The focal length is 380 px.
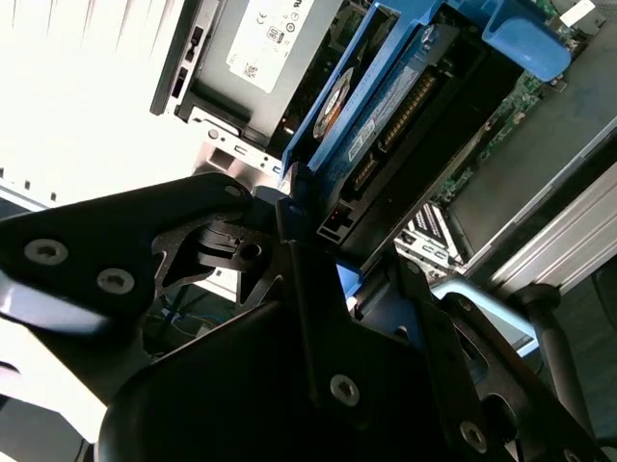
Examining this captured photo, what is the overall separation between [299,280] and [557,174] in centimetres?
33.0

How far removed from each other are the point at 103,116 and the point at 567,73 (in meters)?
0.567

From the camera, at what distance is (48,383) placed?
0.218 ft

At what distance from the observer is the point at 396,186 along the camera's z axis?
0.113m

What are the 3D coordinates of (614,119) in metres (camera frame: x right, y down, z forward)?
(0.244, -0.087, 0.300)

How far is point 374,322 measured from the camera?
11.7 cm

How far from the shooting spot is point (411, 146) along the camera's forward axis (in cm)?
10.7

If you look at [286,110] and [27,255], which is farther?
[286,110]

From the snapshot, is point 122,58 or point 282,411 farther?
point 122,58

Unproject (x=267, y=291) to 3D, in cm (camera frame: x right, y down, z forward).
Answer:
(-1.0, 1.6, 9.8)

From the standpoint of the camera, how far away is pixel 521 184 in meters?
0.380

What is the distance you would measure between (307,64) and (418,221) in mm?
202

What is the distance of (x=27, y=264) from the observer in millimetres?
64

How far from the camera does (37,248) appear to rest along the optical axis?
0.067m

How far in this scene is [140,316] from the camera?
6.7 cm

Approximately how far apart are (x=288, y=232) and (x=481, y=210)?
0.381 metres

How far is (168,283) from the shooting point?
0.103 m

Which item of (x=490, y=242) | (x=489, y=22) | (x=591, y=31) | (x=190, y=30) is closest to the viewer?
(x=489, y=22)

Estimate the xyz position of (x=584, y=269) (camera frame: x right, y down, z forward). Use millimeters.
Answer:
(428, 62, 582)

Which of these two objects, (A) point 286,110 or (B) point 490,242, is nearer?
(A) point 286,110

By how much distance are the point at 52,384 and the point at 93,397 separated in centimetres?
1.2

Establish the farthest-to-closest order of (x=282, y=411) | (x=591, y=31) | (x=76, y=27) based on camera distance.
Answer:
(x=76, y=27) > (x=591, y=31) > (x=282, y=411)

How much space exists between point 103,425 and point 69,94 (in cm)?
56.0
